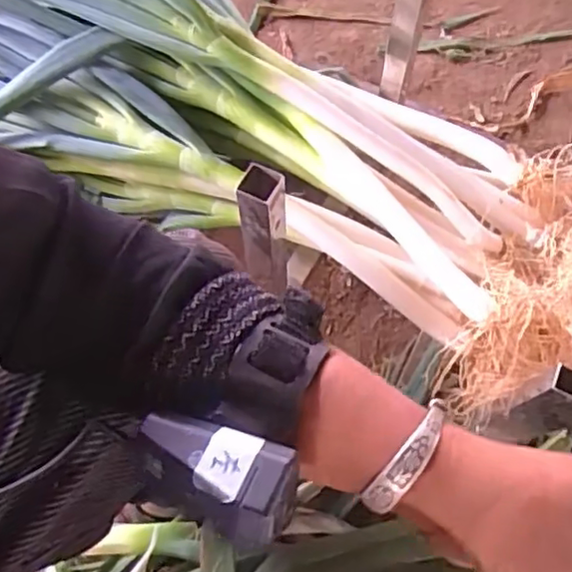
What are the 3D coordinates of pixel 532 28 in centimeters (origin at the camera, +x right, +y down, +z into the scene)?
(43.7, -45.8, 107.1)

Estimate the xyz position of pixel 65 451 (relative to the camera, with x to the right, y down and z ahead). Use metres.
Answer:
(-0.123, 0.092, 0.356)

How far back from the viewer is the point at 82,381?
1.013 feet

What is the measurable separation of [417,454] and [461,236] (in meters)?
0.38

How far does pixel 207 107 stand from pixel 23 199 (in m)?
0.40

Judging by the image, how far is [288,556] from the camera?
597 mm

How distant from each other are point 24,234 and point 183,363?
9.1 cm

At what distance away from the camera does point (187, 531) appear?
641mm

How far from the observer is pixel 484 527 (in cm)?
24.5

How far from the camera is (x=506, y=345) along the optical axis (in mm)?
497

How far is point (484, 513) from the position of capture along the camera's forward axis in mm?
244

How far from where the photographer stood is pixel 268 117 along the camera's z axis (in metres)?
0.63

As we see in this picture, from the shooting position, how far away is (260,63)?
604mm

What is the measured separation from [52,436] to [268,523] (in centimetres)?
17.0

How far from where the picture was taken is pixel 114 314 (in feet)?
0.94

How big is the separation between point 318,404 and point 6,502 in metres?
0.21

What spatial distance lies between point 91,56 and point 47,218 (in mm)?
428

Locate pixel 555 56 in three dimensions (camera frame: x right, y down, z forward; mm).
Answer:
(468, -400, 1050)
